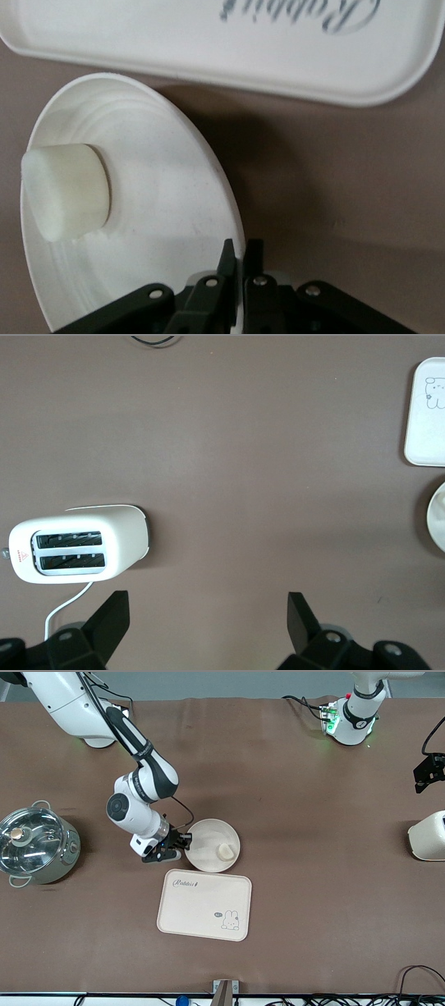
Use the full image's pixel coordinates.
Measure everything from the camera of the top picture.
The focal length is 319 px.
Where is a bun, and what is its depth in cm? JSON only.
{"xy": [68, 192], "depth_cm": 19.1}
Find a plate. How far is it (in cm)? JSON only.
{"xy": [157, 215], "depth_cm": 19.9}
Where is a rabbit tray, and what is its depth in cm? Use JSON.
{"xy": [247, 17], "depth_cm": 17.8}
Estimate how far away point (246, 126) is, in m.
0.190
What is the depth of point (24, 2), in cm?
24.3
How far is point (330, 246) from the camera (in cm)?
18.1
